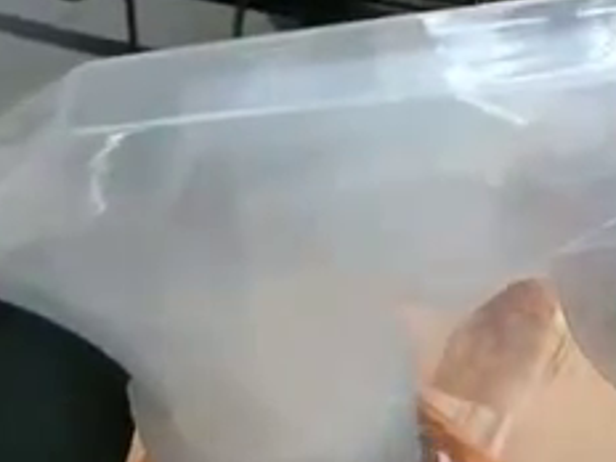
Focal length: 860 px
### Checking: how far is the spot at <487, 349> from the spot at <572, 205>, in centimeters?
28.7 cm

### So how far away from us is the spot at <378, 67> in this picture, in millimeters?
81 mm

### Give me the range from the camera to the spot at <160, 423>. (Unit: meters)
0.099 m

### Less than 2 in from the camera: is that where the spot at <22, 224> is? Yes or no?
no

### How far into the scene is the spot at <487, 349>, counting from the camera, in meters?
0.367 m

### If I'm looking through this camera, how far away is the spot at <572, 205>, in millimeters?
89 mm

